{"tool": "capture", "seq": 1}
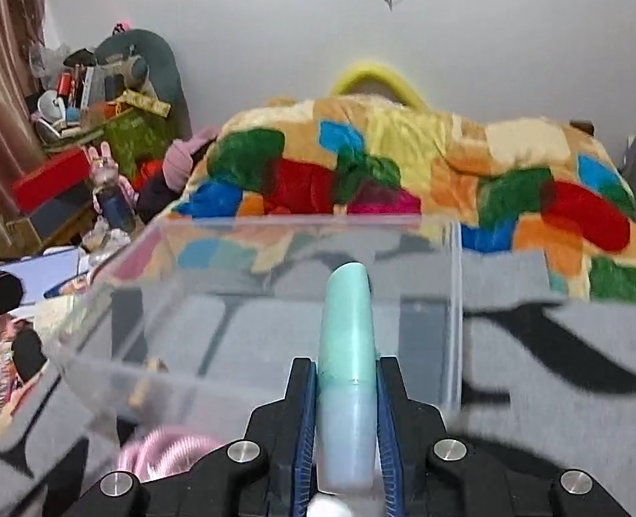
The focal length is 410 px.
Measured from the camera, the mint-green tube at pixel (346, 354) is 0.122 m away.
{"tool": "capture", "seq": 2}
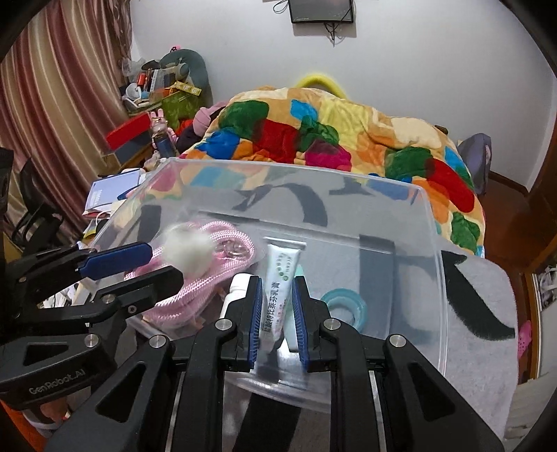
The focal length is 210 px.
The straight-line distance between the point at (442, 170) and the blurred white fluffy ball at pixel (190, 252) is 0.592 m.
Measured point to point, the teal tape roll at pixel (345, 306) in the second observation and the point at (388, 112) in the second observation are 1.592 m apart.
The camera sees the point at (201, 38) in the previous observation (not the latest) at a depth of 1.621 m.
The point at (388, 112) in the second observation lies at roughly 1.208 m from the camera.
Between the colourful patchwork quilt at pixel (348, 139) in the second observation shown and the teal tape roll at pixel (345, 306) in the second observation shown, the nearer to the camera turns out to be the teal tape roll.
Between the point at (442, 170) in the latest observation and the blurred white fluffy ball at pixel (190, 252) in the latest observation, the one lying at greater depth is the point at (442, 170) in the latest observation.
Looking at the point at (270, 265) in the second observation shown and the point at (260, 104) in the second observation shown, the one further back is the point at (260, 104) in the second observation shown.
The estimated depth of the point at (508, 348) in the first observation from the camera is 0.260 m.
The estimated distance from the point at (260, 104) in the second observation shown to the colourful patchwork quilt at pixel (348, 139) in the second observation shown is 0.299 m.
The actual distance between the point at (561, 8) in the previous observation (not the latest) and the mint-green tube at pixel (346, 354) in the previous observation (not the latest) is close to 1.693 m.
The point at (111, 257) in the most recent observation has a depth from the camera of 0.116 m.
